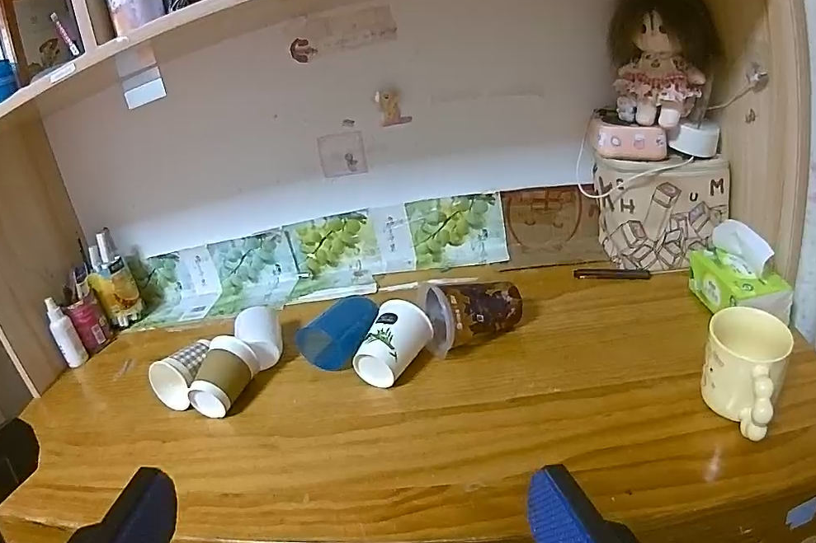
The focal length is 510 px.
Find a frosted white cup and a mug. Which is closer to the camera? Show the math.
Frosted white cup: pixel (403, 330), depth ≈ 56.8 cm
Mug: pixel (751, 344), depth ≈ 39.7 cm
Comparison: 39.7 < 56.8
Answer: mug
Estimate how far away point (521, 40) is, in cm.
62.7
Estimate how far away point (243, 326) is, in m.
0.67
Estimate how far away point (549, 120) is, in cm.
68.6
